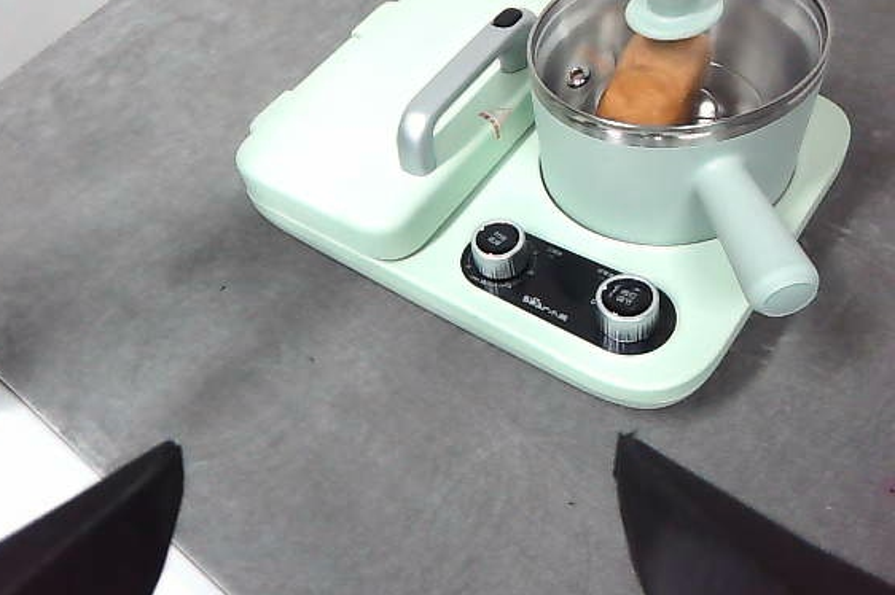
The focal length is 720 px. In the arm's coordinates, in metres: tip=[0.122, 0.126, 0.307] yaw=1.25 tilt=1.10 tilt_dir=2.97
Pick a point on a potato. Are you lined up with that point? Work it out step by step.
Potato: at (653, 77)
Where the gripper would land if it went straight down: below the image
Offset right in the image ≈ 0.104 m
Offset up in the image ≈ 0.291 m
Image right, in the arm's axes = (cos(yaw), sin(yaw)) = (cos(1.25), sin(1.25)) = (0.315, 0.949)
Image up, in the arm's axes = (-sin(yaw), cos(yaw)) = (-0.949, 0.315)
Move = offset right · image right + offset up · image up = 0.104 · (0.315, 0.949) + 0.291 · (-0.949, 0.315) = (-0.243, 0.190) m
Goal = tip + move = (0.122, 0.126) + (-0.243, 0.190) = (-0.121, 0.316) m
Length of the move = √((-0.243)² + 0.190²) = 0.308 m
Lined up (within 0.02 m)? 0.308 ≥ 0.02, so no
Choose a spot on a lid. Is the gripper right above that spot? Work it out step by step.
Lid: at (680, 40)
Where the gripper would land if it went straight down: below the image
Offset right in the image ≈ 0.117 m
Offset up in the image ≈ 0.289 m
Image right, in the arm's axes = (cos(yaw), sin(yaw)) = (cos(1.25), sin(1.25)) = (0.315, 0.949)
Image up, in the arm's axes = (-sin(yaw), cos(yaw)) = (-0.949, 0.315)
Move = offset right · image right + offset up · image up = 0.117 · (0.315, 0.949) + 0.289 · (-0.949, 0.315) = (-0.237, 0.202) m
Goal = tip + move = (0.122, 0.126) + (-0.237, 0.202) = (-0.115, 0.328) m
Length of the move = √((-0.237)² + 0.202²) = 0.311 m
Lined up (within 0.02 m)? 0.311 ≥ 0.02, so no
